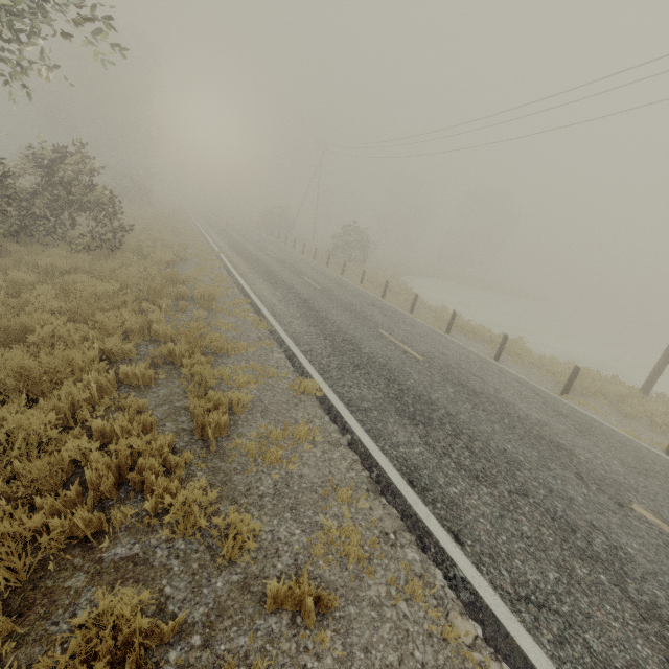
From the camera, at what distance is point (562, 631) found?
126 inches

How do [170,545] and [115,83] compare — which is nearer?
[170,545]

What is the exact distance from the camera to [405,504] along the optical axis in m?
4.35

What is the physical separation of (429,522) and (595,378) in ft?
36.0

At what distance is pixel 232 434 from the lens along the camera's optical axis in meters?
4.99

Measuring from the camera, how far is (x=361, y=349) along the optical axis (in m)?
9.09

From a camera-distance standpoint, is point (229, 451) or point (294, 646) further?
point (229, 451)

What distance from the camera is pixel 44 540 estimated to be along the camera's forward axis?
2834 mm

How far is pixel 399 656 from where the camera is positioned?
9.35ft

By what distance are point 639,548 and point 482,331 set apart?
10893 millimetres

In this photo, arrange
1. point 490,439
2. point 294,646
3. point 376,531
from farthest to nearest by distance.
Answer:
1. point 490,439
2. point 376,531
3. point 294,646

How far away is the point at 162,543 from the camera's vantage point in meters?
3.27

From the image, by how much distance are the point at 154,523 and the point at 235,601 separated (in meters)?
1.13

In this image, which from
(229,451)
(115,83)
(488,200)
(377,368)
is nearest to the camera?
(229,451)

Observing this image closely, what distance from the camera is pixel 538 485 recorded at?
518cm

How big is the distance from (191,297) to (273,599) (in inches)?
369

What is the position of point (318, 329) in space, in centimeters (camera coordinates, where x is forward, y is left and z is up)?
(990, 48, 14)

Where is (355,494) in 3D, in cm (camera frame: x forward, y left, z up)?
(445, -29, -214)

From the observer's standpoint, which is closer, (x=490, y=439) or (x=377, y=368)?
(x=490, y=439)
